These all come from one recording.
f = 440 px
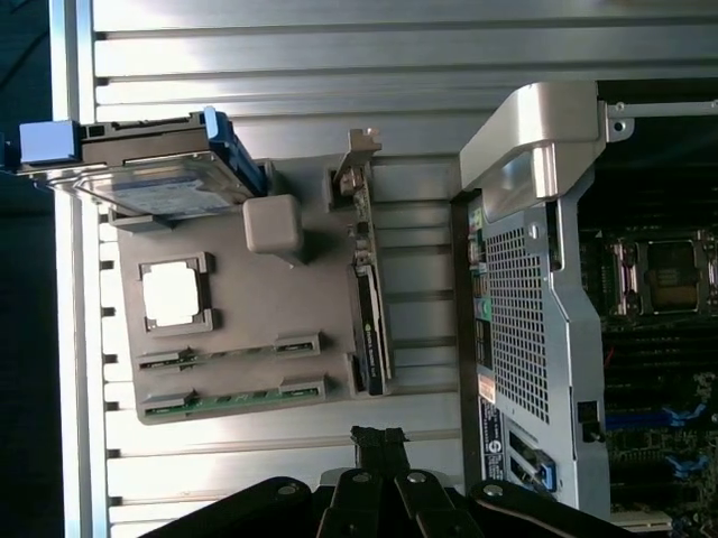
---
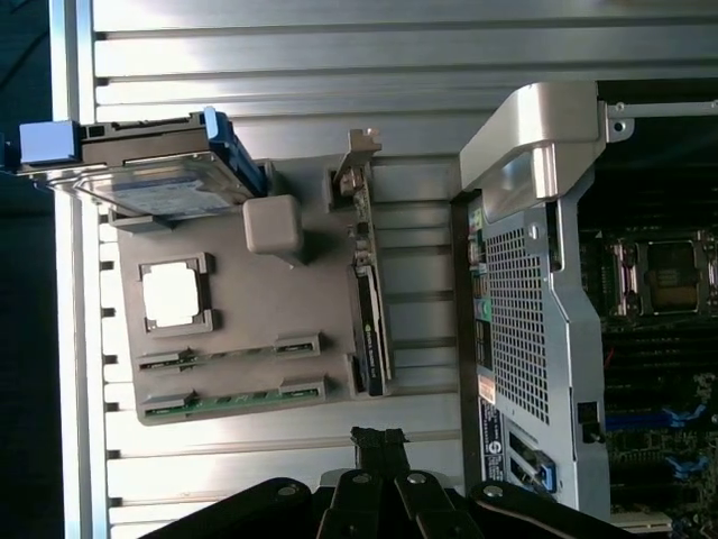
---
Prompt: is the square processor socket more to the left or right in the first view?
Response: left

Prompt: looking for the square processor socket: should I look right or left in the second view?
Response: left

